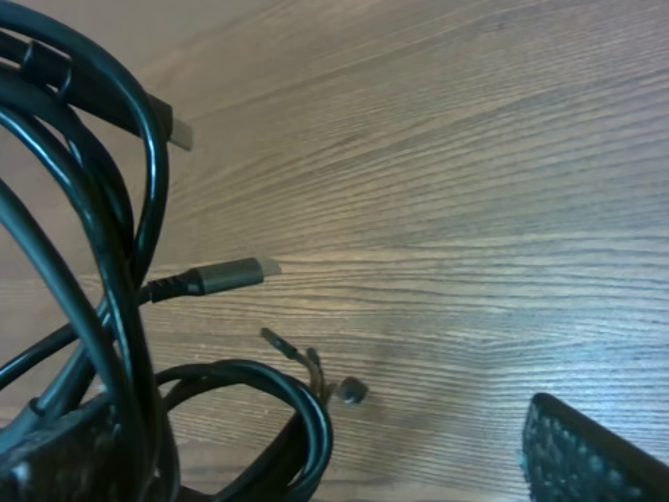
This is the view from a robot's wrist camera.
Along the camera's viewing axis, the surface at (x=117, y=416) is 0.081m out.
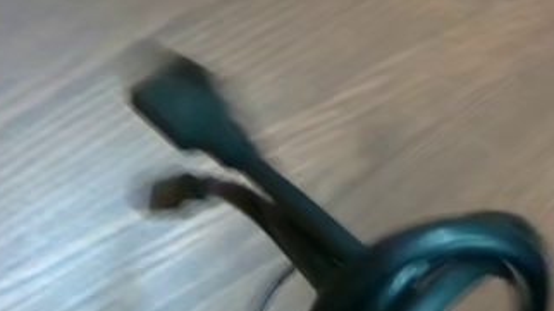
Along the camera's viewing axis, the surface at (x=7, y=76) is 0.420m out.
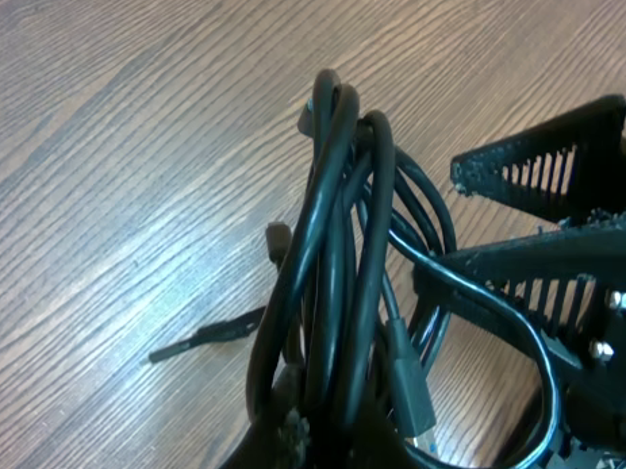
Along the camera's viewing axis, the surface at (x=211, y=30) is 0.424m out.
